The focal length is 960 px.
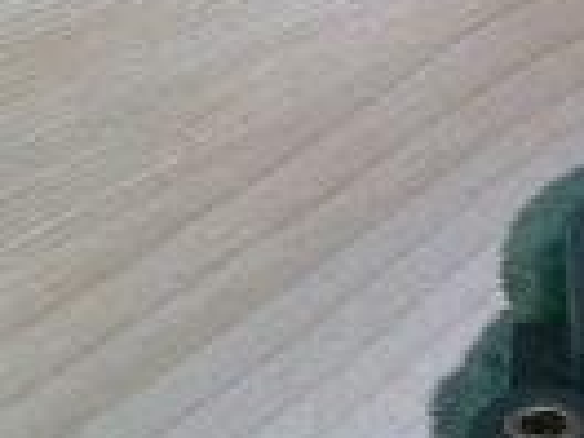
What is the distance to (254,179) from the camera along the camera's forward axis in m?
0.191

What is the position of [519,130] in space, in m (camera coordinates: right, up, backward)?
(0.046, 0.018, -0.192)

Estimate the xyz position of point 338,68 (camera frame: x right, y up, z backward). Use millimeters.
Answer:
(10, 31, -203)

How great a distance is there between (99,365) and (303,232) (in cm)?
4.1

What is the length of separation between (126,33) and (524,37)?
0.082 m

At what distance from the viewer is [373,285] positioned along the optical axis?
0.580 feet

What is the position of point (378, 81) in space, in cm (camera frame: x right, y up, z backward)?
(1.8, 2.8, -20.1)

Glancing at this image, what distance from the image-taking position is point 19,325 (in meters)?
0.178

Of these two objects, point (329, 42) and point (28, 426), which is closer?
point (28, 426)

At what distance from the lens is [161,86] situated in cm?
20.3

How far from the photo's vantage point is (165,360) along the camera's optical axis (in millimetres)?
173

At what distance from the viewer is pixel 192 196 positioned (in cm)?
18.9

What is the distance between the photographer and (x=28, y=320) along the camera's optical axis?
0.586 ft

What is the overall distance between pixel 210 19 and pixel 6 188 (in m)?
0.053

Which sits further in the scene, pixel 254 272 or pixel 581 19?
pixel 581 19

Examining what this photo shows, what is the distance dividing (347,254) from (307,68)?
0.044m

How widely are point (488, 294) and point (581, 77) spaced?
0.186 ft

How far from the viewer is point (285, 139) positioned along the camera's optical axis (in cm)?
19.5

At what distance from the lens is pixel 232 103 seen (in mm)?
200

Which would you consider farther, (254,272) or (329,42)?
(329,42)

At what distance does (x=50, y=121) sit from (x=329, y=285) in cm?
6.3
